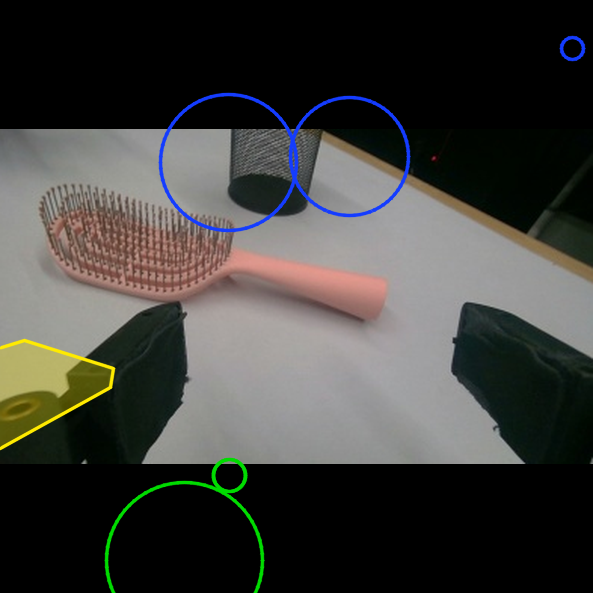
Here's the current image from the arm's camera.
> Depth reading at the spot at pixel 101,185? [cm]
29 centimetres
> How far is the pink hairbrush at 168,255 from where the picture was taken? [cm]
22 centimetres
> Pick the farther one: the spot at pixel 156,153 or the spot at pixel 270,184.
the spot at pixel 156,153
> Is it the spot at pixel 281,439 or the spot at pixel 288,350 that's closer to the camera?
the spot at pixel 281,439
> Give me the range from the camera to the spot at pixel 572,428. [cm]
6 centimetres
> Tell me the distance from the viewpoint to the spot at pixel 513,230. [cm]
44 centimetres
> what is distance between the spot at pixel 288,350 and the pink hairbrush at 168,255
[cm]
10 centimetres
